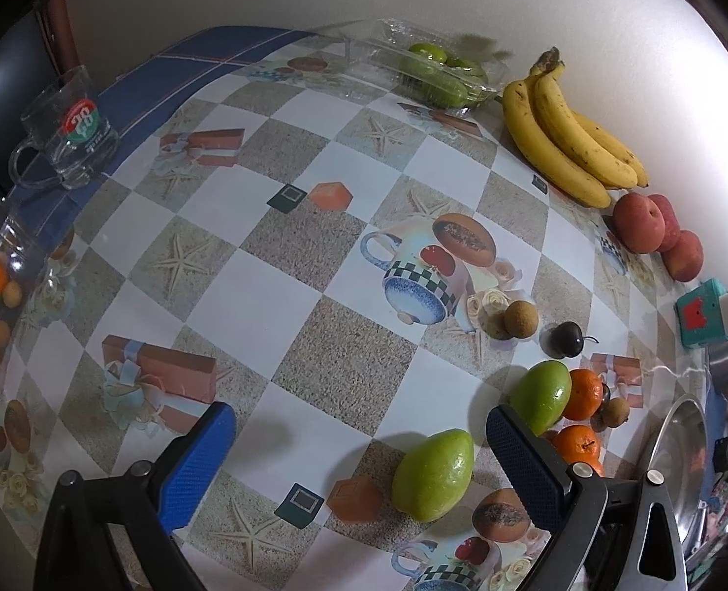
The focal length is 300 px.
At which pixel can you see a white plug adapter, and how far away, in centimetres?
I can't find the white plug adapter in this picture.

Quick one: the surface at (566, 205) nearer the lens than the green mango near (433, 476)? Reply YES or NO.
NO

